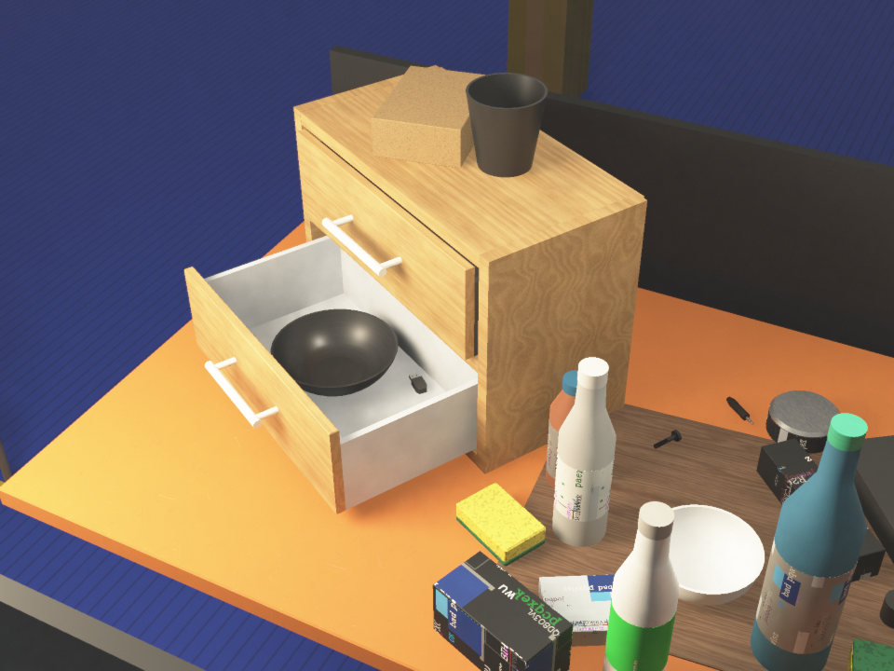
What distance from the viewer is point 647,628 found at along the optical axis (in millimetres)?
1064

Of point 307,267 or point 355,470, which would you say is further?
point 307,267

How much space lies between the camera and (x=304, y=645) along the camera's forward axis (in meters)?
2.34

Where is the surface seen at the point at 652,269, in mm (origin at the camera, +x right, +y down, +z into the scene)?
(302, -97, 1726)

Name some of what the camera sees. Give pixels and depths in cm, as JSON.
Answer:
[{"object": "plug", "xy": [738, 409], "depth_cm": 145.8}, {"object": "box", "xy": [499, 620], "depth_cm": 112.7}]

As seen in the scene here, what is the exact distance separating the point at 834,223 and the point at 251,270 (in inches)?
30.26

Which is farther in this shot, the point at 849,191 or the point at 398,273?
the point at 849,191

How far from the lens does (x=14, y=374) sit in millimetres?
3026

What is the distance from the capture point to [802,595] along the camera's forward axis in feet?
3.55

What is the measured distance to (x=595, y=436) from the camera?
1.20 meters

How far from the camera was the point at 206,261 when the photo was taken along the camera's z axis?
11.257 ft

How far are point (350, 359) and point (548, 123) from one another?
45.4cm

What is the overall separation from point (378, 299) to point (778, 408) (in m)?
0.52

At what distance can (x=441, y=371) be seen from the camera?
4.788 feet

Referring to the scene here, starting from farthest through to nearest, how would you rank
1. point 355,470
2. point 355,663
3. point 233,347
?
point 355,663 > point 233,347 > point 355,470

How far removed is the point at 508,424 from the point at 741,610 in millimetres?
328

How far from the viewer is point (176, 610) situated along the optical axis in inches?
95.07

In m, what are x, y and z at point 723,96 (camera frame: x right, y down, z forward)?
(1.001, -0.866, 4.254)
